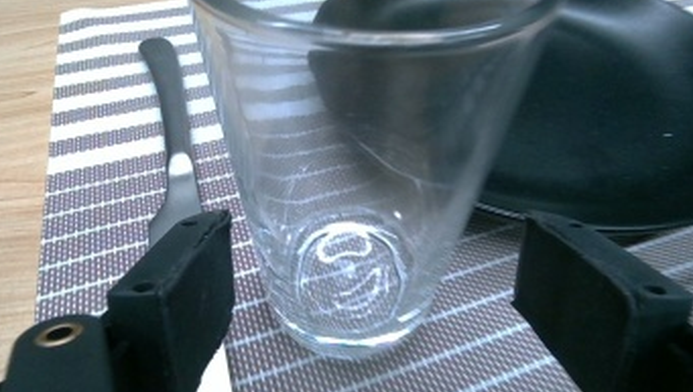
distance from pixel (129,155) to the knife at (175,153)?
2 cm.
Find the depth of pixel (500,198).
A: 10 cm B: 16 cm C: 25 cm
B: 16 cm
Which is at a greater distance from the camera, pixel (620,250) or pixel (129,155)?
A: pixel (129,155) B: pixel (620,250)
A: pixel (129,155)
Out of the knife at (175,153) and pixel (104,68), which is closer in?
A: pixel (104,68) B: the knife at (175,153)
B: the knife at (175,153)
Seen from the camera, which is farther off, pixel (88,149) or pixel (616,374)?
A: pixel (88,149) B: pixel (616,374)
A: pixel (88,149)
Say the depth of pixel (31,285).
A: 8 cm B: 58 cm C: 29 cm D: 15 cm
D: 15 cm
